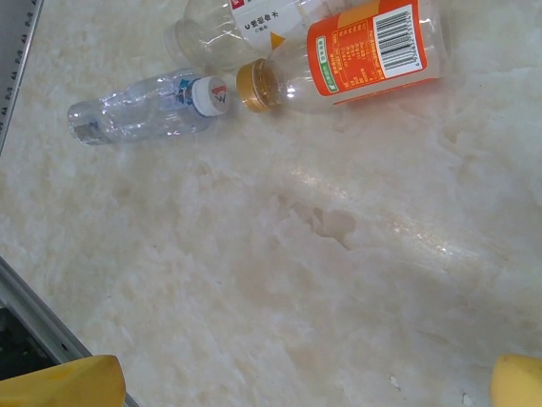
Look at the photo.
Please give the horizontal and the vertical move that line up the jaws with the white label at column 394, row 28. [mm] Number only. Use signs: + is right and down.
(54, -86)
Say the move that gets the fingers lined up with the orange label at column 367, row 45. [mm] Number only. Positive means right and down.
(39, -77)
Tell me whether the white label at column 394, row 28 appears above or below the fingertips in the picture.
above
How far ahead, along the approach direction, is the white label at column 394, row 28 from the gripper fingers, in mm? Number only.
186
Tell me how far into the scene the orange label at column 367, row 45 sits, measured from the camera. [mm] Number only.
234
